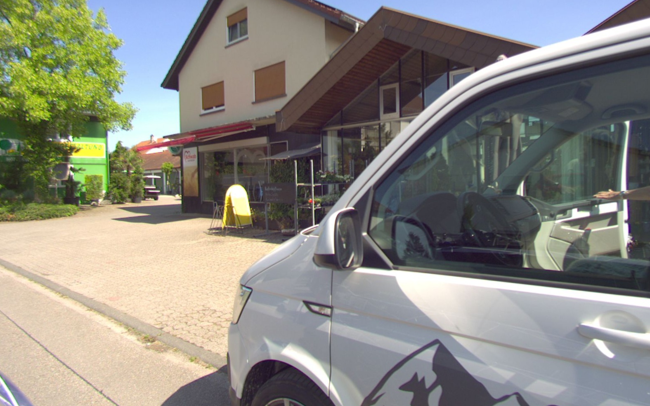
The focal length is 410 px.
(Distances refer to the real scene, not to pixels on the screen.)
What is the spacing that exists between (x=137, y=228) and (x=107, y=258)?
22.6 feet

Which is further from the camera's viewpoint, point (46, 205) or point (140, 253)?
point (46, 205)

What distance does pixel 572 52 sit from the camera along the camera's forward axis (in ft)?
3.47

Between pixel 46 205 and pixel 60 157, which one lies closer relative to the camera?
pixel 46 205

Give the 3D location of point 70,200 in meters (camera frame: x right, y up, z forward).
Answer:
(-15.44, 0.16, 25.34)

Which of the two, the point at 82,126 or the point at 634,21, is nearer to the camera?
the point at 634,21

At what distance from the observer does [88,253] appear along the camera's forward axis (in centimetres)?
1036

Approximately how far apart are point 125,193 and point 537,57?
2986 cm

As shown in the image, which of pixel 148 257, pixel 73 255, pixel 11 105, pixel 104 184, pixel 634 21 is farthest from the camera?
pixel 104 184

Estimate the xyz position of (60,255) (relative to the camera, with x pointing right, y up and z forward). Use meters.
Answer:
(-6.44, -1.23, 10.25)

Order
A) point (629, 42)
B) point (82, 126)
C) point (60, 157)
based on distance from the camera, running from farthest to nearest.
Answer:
1. point (60, 157)
2. point (82, 126)
3. point (629, 42)

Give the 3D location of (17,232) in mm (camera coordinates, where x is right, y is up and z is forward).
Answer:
(-11762, -1081, 16094)

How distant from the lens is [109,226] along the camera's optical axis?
17.1 meters

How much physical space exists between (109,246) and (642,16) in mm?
12463

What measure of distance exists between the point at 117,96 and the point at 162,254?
16303mm

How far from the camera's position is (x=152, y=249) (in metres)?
10.7

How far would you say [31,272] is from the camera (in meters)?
8.19

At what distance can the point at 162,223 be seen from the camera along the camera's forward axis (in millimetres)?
17507

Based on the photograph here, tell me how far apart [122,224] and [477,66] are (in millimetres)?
19671

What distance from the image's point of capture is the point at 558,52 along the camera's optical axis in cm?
116

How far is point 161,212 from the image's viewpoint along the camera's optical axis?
2487 centimetres

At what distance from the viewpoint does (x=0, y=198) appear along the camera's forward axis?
2242 cm

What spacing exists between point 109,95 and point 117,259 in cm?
1368
